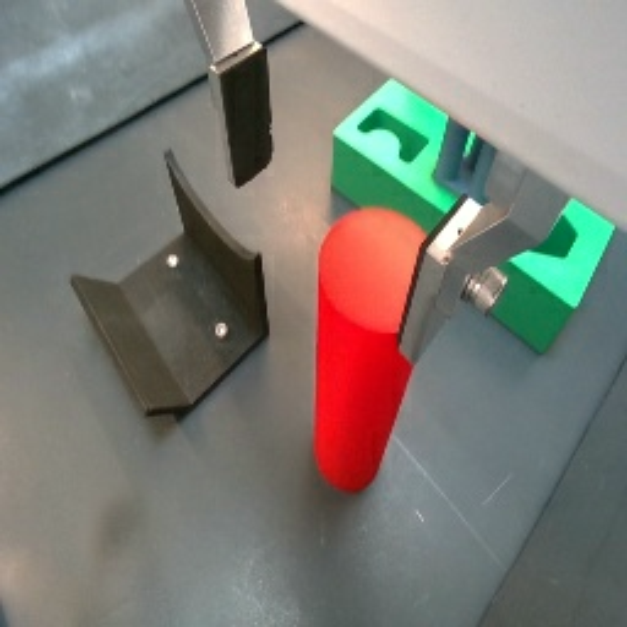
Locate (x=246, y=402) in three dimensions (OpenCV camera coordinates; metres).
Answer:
(-0.046, 0.052, 0.294)

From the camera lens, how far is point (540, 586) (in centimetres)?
21.8

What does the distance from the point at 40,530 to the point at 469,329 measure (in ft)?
1.109

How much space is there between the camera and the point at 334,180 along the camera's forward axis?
0.392 metres

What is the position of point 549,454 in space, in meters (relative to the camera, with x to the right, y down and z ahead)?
(0.177, 0.077, 0.275)

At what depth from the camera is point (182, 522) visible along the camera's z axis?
0.839 feet

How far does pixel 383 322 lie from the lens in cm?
14.4

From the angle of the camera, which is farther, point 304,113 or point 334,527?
point 304,113

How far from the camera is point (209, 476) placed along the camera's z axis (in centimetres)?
26.9

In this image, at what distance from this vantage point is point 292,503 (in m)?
0.261

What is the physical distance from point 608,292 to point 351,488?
27.2 centimetres

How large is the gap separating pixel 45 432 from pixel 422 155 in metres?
0.353

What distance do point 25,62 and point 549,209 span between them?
509 millimetres

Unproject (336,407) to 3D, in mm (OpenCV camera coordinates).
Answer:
(15, 35, 191)

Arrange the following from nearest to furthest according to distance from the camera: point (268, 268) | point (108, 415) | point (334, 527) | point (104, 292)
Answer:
1. point (334, 527)
2. point (108, 415)
3. point (104, 292)
4. point (268, 268)

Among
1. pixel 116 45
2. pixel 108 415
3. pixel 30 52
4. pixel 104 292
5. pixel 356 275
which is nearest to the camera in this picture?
pixel 356 275

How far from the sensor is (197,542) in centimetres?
25.0

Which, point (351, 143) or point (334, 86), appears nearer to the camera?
point (351, 143)

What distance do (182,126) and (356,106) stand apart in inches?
8.23

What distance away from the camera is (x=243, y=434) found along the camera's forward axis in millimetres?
282

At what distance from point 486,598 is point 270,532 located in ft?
0.455

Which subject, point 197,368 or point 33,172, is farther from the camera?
point 33,172

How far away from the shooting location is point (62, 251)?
14.30 inches
